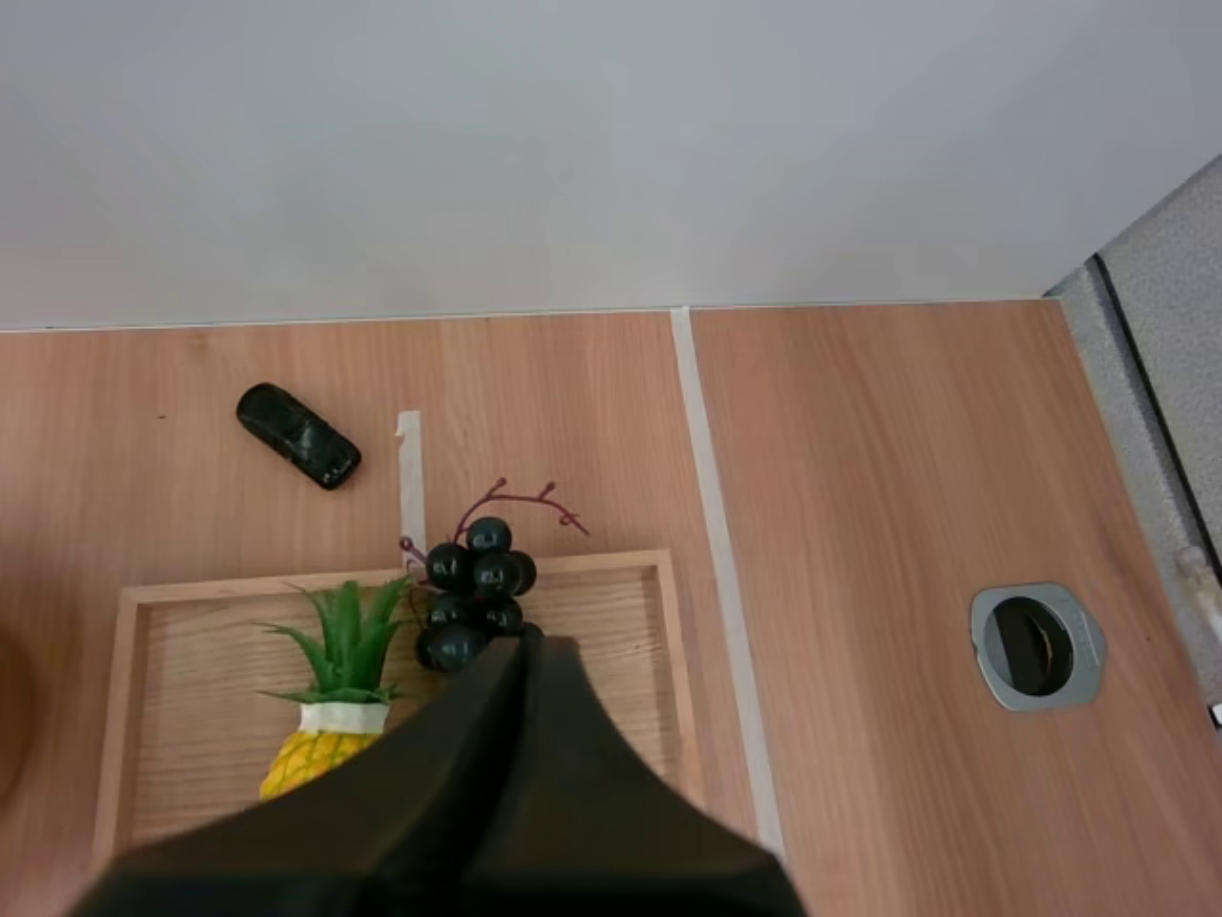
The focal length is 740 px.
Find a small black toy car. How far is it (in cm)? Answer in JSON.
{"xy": [300, 438], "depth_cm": 37.8}
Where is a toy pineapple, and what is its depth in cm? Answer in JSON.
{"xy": [325, 736], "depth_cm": 30.0}
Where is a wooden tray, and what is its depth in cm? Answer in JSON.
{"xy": [172, 648], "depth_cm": 34.8}
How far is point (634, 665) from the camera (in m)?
0.375
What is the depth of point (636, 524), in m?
0.409
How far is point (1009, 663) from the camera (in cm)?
41.2
